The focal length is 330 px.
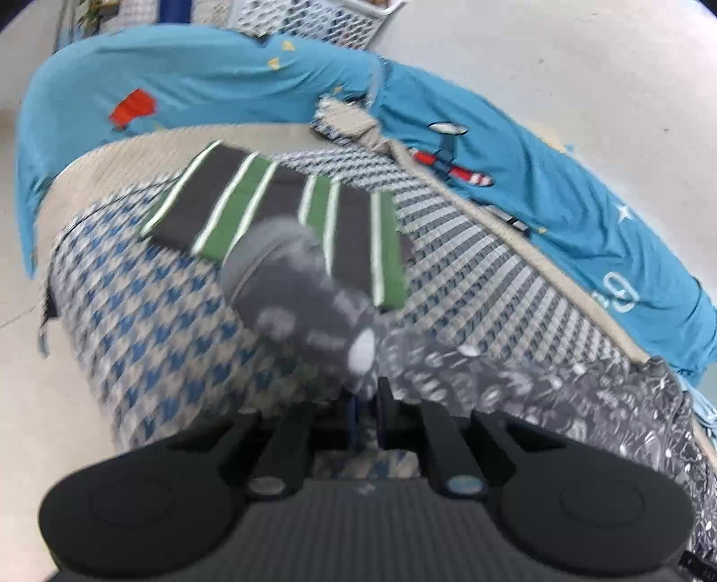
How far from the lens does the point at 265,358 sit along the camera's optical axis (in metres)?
0.22

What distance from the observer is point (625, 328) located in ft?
1.40

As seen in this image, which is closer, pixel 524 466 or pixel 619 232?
pixel 524 466

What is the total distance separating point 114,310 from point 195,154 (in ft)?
0.76

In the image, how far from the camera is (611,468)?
0.177 ft

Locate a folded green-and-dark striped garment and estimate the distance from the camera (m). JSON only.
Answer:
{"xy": [278, 206], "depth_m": 0.317}

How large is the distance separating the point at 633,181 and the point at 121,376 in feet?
2.46

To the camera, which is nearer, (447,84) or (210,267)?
(210,267)

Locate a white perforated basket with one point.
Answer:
[313,22]

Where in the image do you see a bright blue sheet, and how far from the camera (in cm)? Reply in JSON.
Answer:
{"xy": [201, 80], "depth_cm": 30.9}

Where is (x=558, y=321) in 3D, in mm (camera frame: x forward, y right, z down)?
(400, 262, 18)

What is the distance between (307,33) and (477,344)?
23.97 inches

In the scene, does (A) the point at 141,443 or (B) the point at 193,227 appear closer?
(A) the point at 141,443

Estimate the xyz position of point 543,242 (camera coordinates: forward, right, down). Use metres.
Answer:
(0.472, 0.284, -0.105)

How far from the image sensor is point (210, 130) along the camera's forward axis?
36.4 centimetres

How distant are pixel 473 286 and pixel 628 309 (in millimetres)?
310

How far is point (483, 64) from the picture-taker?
1.646 ft

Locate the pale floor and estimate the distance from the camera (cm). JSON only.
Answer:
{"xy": [559, 67], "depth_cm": 41.6}

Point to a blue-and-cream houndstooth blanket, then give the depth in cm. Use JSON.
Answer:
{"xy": [148, 313], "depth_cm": 21.1}

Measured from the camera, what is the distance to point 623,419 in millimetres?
278

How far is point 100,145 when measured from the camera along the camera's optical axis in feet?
0.85

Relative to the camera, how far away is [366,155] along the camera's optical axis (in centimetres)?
52.6
